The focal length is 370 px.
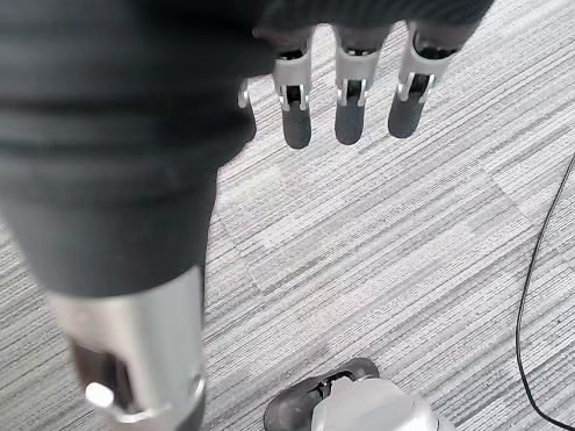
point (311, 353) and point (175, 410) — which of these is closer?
point (175, 410)

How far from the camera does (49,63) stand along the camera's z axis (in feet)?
0.16

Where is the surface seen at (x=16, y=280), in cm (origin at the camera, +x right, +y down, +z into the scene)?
(-45.6, 11.0, 60.7)

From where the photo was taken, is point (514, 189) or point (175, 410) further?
point (514, 189)

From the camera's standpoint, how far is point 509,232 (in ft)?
2.00

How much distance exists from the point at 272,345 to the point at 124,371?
51.4 centimetres

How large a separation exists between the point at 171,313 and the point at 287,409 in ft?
1.62

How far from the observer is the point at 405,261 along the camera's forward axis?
1.967 ft

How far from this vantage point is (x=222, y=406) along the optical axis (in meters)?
0.53

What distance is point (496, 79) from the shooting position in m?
0.72

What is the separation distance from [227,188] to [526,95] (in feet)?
1.89

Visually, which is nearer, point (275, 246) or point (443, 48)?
point (443, 48)

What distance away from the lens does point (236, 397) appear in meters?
0.53

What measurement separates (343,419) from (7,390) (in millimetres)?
554

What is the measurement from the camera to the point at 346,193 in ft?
2.12

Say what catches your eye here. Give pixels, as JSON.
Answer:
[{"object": "grey carpet", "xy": [415, 245]}]

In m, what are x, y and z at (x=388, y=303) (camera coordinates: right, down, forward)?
(0.160, 0.140, 0.576)

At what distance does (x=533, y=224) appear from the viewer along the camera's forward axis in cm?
61.4
